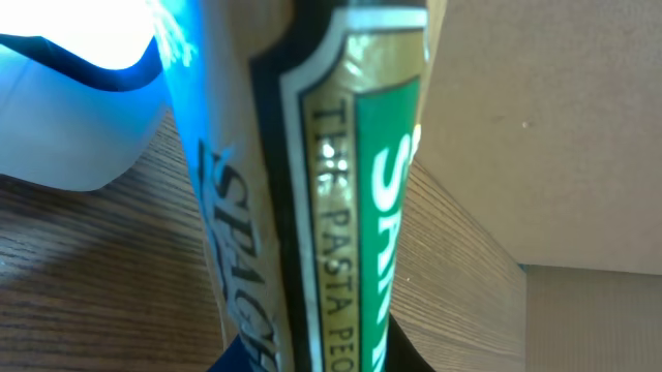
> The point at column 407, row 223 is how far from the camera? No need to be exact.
approximately 34 centimetres
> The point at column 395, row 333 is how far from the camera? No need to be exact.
approximately 7 centimetres
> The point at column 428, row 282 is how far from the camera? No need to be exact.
approximately 36 centimetres
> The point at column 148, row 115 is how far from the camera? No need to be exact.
approximately 11 centimetres
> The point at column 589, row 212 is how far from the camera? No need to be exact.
approximately 39 centimetres
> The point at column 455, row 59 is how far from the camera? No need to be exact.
approximately 24 centimetres
